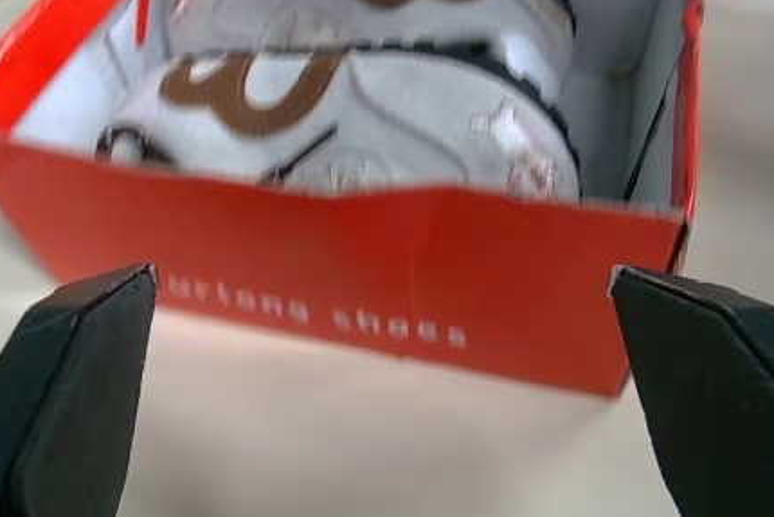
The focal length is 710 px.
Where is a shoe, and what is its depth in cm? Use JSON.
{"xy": [360, 117], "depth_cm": 20.2}
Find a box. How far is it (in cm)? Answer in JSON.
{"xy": [454, 276], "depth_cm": 17.4}
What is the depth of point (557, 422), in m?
0.193
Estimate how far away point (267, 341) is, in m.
0.226
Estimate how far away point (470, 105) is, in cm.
19.5
